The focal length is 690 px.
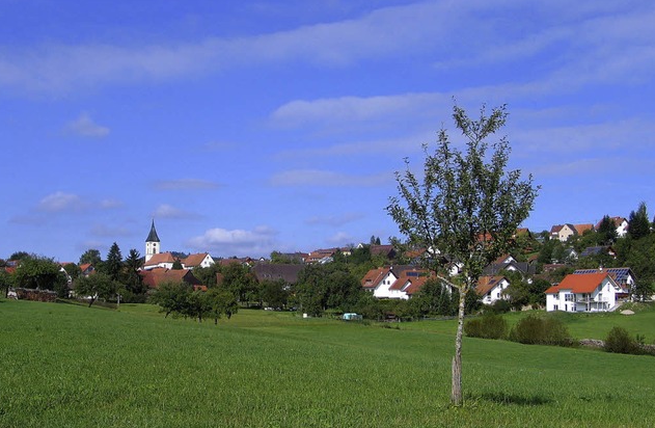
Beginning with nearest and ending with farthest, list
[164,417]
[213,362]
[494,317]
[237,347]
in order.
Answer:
[164,417] → [213,362] → [237,347] → [494,317]

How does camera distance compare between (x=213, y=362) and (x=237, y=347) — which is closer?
(x=213, y=362)

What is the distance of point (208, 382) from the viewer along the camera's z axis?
20719 mm

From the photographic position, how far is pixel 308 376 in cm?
2384

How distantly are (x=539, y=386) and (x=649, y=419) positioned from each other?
8510mm

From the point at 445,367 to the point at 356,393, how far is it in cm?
1339

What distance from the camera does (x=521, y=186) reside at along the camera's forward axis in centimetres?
1797

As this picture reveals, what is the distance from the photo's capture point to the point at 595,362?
50.7m

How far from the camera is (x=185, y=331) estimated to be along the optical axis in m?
44.3

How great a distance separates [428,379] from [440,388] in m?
2.60

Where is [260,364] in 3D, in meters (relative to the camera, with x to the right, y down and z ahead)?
(-2.64, 5.87, 26.91)

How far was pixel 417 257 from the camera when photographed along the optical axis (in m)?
18.7

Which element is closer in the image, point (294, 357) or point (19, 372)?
point (19, 372)

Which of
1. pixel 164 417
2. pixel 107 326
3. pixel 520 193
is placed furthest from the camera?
pixel 107 326

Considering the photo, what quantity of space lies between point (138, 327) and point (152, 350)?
54.3 feet

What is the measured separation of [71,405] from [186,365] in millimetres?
8943

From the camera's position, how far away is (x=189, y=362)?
26.0 meters

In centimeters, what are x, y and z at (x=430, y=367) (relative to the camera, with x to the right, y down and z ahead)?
(473, 704, 3161)

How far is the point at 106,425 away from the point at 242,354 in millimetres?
16797

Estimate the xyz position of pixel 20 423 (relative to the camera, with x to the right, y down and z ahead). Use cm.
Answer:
(-623, 424, 1397)

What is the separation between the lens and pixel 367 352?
40.1m

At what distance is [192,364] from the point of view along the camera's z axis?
25.3m

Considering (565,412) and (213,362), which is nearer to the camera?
(565,412)
